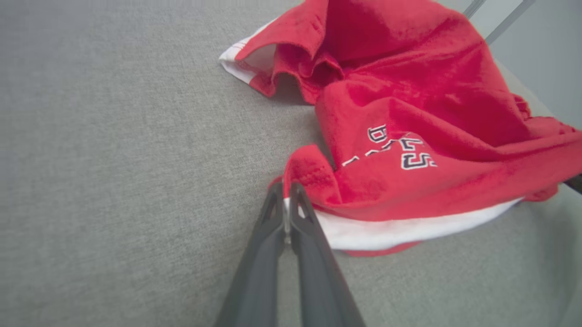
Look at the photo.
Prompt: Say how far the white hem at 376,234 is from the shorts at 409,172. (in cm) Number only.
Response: 3.8

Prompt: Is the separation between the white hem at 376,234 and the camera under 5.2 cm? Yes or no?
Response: no

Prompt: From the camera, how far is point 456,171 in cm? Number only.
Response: 13.4

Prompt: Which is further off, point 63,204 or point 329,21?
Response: point 329,21

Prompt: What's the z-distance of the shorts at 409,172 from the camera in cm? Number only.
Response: 11.8

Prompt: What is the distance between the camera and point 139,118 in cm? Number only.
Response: 12.0

